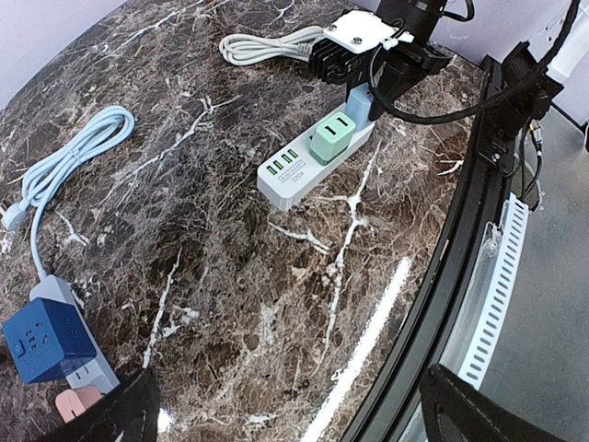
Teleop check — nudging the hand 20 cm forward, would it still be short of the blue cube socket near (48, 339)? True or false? False.
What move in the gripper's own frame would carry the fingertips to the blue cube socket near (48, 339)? Left: 19.7 cm / down: 7.9 cm / forward: 7.5 cm.
